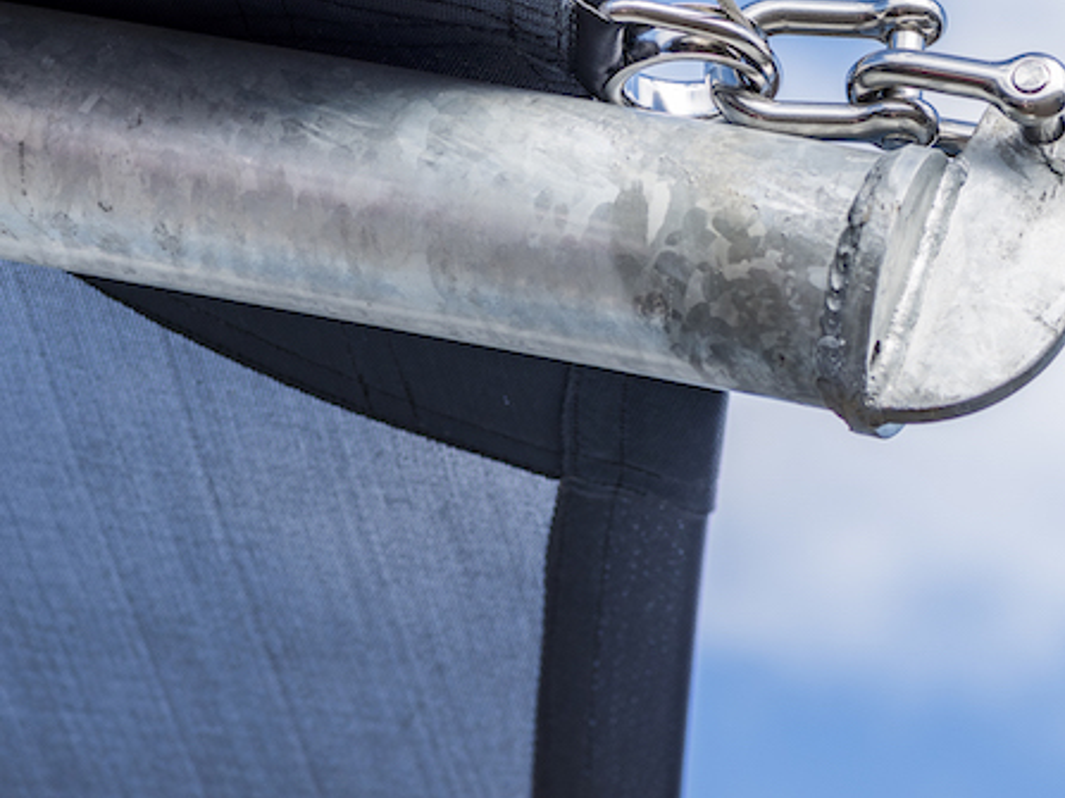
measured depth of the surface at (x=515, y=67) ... 73 centimetres
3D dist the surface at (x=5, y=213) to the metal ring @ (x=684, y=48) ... 18 centimetres
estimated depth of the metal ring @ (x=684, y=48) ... 71 centimetres
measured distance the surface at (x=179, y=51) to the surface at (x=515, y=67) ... 9 centimetres
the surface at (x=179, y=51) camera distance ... 71 centimetres
